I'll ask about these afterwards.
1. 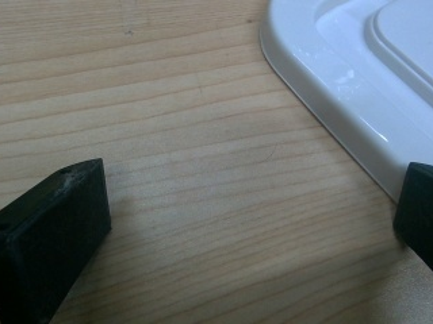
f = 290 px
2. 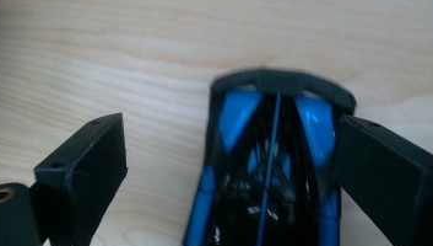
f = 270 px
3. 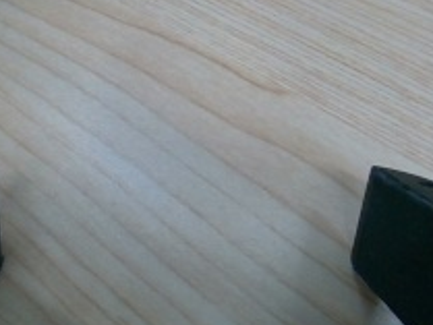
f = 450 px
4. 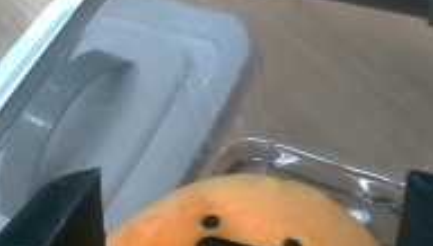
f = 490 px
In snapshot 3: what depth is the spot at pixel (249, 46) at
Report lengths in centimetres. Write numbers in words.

Thirteen centimetres.

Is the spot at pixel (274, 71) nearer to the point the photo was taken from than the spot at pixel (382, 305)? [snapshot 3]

No.

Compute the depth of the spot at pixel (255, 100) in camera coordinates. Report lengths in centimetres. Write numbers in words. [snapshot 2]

Thirteen centimetres.

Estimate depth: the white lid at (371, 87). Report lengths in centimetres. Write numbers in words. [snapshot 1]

Ten centimetres.

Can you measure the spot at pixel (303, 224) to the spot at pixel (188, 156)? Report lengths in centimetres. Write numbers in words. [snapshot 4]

Fourteen centimetres.

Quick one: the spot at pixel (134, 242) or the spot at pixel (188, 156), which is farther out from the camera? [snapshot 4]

The spot at pixel (188, 156).

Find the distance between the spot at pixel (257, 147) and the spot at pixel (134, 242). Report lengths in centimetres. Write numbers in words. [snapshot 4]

Fourteen centimetres.

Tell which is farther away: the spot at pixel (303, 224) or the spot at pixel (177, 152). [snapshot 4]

The spot at pixel (177, 152).

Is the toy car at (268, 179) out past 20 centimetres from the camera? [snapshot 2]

No.

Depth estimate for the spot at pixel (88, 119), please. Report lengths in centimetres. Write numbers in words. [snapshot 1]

Twelve centimetres.

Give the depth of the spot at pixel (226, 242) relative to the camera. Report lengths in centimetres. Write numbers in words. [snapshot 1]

Nine centimetres.

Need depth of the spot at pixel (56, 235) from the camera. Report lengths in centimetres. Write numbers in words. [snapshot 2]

Seven centimetres.

